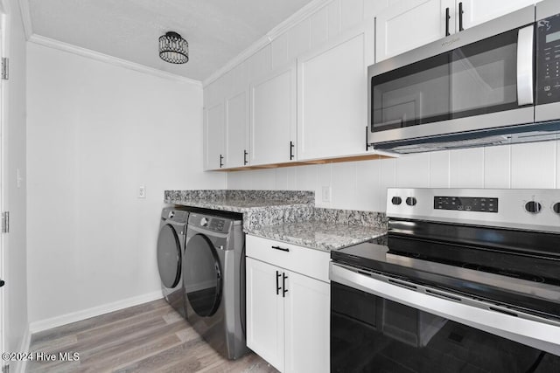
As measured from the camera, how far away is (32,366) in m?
1.78

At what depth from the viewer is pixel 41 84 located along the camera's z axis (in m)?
2.21

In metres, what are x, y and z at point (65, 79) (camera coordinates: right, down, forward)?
(-1.83, -0.91, 2.32)

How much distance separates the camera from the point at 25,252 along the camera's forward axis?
2078 millimetres

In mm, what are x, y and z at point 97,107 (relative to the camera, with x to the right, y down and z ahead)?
(-1659, -724, 2480)

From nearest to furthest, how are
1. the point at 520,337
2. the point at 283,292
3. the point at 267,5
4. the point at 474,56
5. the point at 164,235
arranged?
the point at 520,337 < the point at 474,56 < the point at 283,292 < the point at 267,5 < the point at 164,235

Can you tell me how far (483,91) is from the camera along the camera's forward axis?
3.36 ft

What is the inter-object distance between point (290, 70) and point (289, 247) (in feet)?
4.02

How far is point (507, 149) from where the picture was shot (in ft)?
4.16

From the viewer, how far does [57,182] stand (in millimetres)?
2283

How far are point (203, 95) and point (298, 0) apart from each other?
67.6 inches

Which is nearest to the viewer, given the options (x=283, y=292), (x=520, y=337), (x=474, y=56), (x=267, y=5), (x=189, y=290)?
(x=520, y=337)

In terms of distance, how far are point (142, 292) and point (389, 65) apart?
9.46 ft

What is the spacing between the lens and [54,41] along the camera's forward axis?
7.32ft

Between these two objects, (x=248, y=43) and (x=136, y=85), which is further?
(x=136, y=85)

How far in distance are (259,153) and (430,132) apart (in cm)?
134

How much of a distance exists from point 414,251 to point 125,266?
8.45ft

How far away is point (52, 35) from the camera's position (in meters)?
2.16

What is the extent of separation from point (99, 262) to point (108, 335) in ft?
2.16

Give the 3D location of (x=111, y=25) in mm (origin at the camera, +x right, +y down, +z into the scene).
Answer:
(-1257, -1201, 2035)

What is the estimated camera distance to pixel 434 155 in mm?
1497

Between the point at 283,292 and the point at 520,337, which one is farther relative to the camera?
the point at 283,292

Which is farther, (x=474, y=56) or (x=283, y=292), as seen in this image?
(x=283, y=292)
